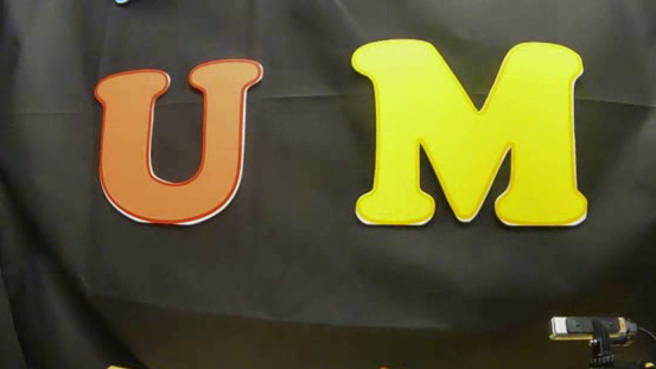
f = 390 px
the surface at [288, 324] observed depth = 49.9 centimetres
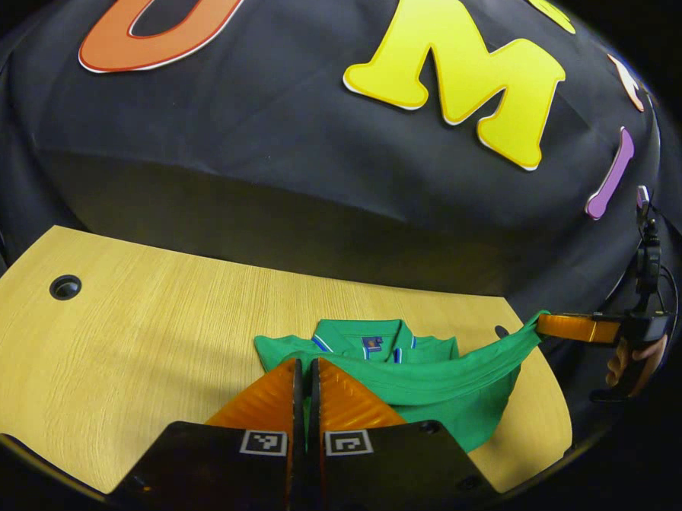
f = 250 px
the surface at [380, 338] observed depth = 33.5 centimetres
